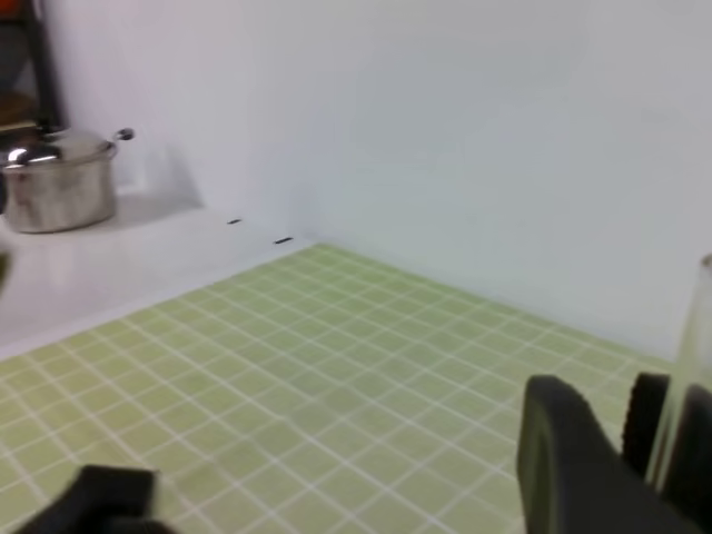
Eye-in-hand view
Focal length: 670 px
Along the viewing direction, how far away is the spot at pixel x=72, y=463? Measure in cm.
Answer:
around 58.3 centimeters
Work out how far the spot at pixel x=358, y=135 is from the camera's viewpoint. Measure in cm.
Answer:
around 93.5 centimeters
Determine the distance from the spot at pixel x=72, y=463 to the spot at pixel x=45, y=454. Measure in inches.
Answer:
around 1.3 inches
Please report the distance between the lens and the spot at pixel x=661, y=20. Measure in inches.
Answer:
around 23.7 inches
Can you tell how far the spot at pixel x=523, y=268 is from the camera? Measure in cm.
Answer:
around 80.8 centimeters
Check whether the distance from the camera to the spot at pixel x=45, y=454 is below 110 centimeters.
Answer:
yes
